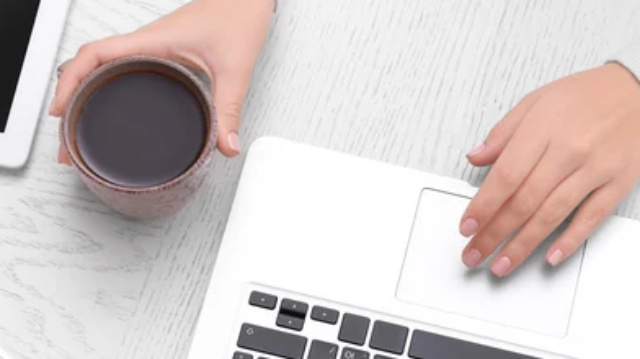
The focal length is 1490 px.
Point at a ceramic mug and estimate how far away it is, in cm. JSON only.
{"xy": [142, 195], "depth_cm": 84.5}
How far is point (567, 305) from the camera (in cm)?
89.6
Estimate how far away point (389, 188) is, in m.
0.91
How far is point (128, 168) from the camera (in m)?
0.85
